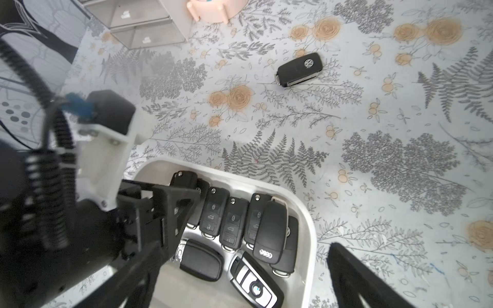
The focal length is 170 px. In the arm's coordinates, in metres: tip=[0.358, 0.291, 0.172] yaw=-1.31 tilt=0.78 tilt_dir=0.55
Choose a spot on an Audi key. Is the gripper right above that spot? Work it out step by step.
Audi key: pixel (269, 234)
Going straight down, the gripper lands at: (272, 228)
Error right in the image: about -0.003 m
Error up in the image: about -0.007 m
Image right, in the arm's axes = (cos(yaw), sin(yaw)) = (cos(-1.31), sin(-1.31)) = (0.258, -0.966)
Image up, in the arm's axes = (-sin(yaw), cos(yaw)) = (0.966, 0.258)
Move = error right * image right + error up * image up = -0.003 * (0.258, -0.966) + (-0.007) * (0.966, 0.258) = (-0.008, 0.001) m
New position = tip + move = (0.358, 0.291) + (-0.008, 0.001) = (0.350, 0.292) m
Distance to move = sqrt((-0.008)^2 + 0.001^2) = 0.008 m
Lined up (within 0.02 m)? 0.008 < 0.02, so yes
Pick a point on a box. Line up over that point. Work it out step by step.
Box: pixel (311, 240)
Going straight down, the gripper lands at: (272, 228)
Error right in the image: about 0.042 m
Error up in the image: about -0.007 m
Image right, in the arm's axes = (cos(yaw), sin(yaw)) = (cos(-1.31), sin(-1.31)) = (0.258, -0.966)
Image up, in the arm's axes = (-sin(yaw), cos(yaw)) = (0.966, 0.258)
Move = error right * image right + error up * image up = 0.042 * (0.258, -0.966) + (-0.007) * (0.966, 0.258) = (0.004, -0.042) m
New position = tip + move = (0.358, 0.291) + (0.004, -0.042) = (0.362, 0.249) m
Distance to move = sqrt(0.004^2 + (-0.042)^2) = 0.042 m
Lined up before the move (within 0.02 m)? 0.042 >= 0.02, so no
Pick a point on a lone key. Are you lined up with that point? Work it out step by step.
Lone key: pixel (299, 68)
Going straight down, the gripper lands at: (272, 228)
Error right in the image: about 0.047 m
Error up in the image: about 0.208 m
Image right, in the arm's axes = (cos(yaw), sin(yaw)) = (cos(-1.31), sin(-1.31)) = (0.258, -0.966)
Image up, in the arm's axes = (-sin(yaw), cos(yaw)) = (0.966, 0.258)
Move = error right * image right + error up * image up = 0.047 * (0.258, -0.966) + 0.208 * (0.966, 0.258) = (0.213, 0.008) m
New position = tip + move = (0.358, 0.291) + (0.213, 0.008) = (0.571, 0.299) m
Distance to move = sqrt(0.213^2 + 0.008^2) = 0.213 m
Lined up (within 0.02 m)? 0.213 >= 0.02, so no
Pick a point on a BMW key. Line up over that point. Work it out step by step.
BMW key: pixel (254, 286)
Going straight down, the gripper lands at: (272, 228)
Error right in the image: about -0.026 m
Error up in the image: about -0.068 m
Image right, in the arm's axes = (cos(yaw), sin(yaw)) = (cos(-1.31), sin(-1.31)) = (0.258, -0.966)
Image up, in the arm's axes = (-sin(yaw), cos(yaw)) = (0.966, 0.258)
Move = error right * image right + error up * image up = -0.026 * (0.258, -0.966) + (-0.068) * (0.966, 0.258) = (-0.072, 0.008) m
New position = tip + move = (0.358, 0.291) + (-0.072, 0.008) = (0.286, 0.299) m
Distance to move = sqrt((-0.072)^2 + 0.008^2) = 0.072 m
Lined up before the move (within 0.02 m)? 0.072 >= 0.02, so no
